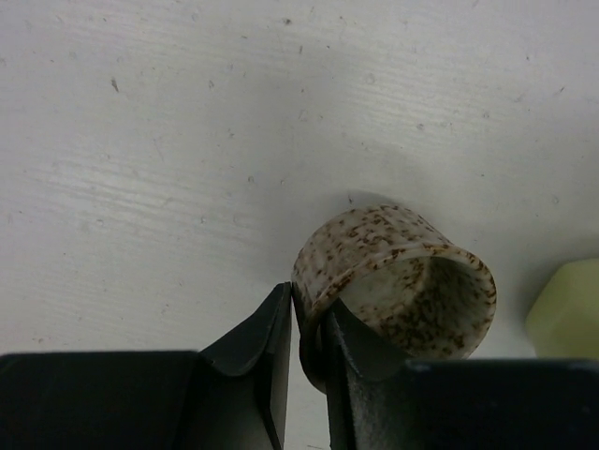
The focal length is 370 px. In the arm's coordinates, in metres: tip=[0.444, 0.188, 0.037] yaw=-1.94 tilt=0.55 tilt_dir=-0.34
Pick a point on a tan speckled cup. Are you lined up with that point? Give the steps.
Tan speckled cup: at (415, 286)
Going straight down, the gripper lands at: (303, 275)
Offset right in the picture ≈ 0.047 m
Offset up in the picture ≈ -0.008 m
Picture right, in the arm's axes = (cos(yaw), sin(yaw)) = (cos(-1.94), sin(-1.94)) = (-0.361, -0.933)
Picture up, in the arm's axes = (-sin(yaw), cos(yaw)) = (0.933, -0.361)
Move = offset right × picture right + offset up × picture up = 0.047 × (-0.361, -0.933) + (-0.008) × (0.933, -0.361) = (-0.024, -0.041) m
Target = tip + move = (0.444, 0.188) + (-0.024, -0.041) = (0.420, 0.147) m
Distance to move = √((-0.024)² + (-0.041)²) = 0.048 m
Lined up (within 0.02 m)? 0.048 ≥ 0.02, so no
